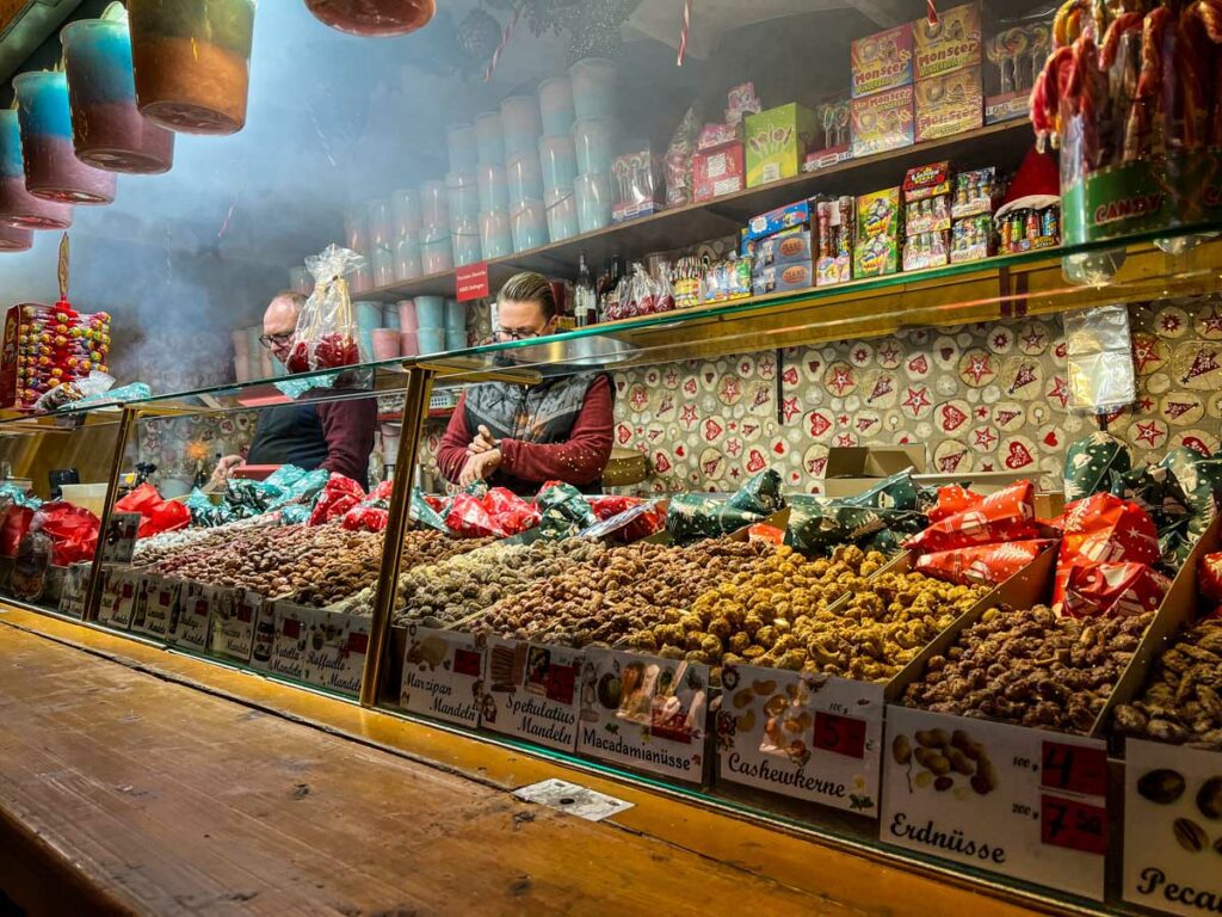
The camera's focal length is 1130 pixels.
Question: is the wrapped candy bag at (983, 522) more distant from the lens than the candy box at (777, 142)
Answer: No

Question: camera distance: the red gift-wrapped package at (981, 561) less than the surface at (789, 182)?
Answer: Yes

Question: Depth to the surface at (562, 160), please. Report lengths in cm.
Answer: 364.5 cm

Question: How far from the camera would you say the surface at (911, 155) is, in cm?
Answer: 281.8 cm

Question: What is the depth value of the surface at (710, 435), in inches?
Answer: 137.6 in

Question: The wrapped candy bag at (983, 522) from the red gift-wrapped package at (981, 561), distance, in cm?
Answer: 5.8 cm

